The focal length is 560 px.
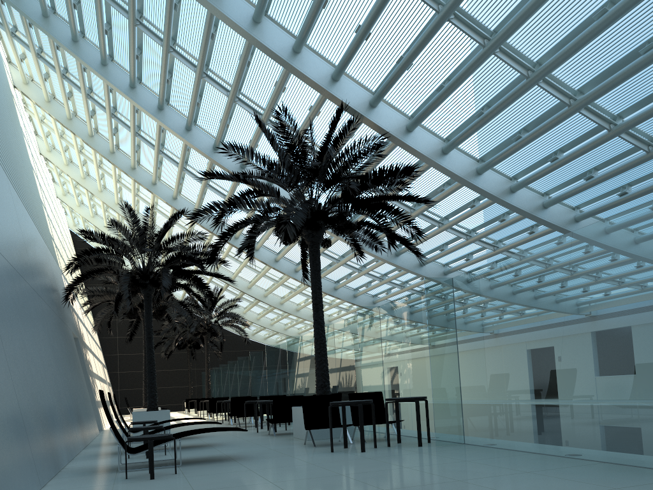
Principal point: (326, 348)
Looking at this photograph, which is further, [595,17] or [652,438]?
[595,17]

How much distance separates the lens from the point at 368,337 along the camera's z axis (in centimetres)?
1146

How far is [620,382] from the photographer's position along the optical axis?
590cm

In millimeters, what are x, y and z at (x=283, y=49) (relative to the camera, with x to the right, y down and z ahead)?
(-882, -6127, 11396)

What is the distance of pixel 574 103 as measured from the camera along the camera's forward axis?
985 centimetres

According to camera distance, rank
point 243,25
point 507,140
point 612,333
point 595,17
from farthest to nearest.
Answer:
1. point 507,140
2. point 243,25
3. point 595,17
4. point 612,333

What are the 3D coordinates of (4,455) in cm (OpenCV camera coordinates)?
(-305, 101, 525)

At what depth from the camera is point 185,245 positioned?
49.4ft

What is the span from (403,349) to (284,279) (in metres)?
15.7

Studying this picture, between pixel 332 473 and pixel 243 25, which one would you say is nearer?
pixel 332 473

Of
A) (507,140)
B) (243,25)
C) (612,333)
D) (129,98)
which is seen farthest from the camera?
(129,98)

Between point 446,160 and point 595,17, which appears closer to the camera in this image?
point 595,17

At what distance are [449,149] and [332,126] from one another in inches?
109

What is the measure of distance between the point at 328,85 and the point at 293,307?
18.8 m

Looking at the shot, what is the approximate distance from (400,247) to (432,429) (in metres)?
10.3

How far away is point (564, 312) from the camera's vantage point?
21.8 feet

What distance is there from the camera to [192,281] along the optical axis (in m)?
16.3

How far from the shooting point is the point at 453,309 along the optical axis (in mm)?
8882

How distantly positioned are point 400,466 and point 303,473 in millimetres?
1163

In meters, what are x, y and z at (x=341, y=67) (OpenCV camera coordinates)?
(0.30, -5.69, 11.28)

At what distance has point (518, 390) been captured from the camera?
7.46m

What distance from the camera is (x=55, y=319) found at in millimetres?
13310

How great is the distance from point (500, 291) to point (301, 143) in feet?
16.9
